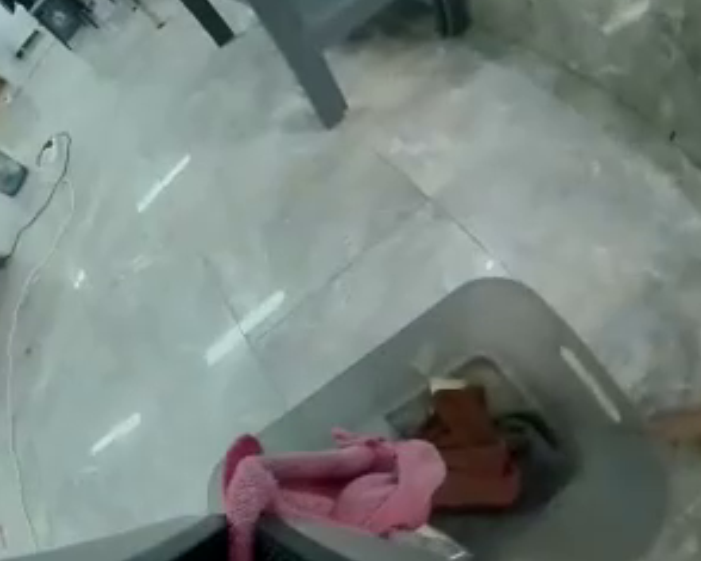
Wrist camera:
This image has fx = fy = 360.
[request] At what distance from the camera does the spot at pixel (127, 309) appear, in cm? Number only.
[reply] 76.0
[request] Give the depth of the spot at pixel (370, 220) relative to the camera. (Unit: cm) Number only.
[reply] 63.7
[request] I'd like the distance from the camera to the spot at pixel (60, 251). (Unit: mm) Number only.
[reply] 977
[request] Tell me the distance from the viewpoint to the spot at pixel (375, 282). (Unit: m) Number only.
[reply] 0.593
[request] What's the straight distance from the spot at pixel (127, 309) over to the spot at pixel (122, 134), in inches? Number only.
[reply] 28.1
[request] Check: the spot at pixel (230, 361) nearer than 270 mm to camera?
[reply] No.
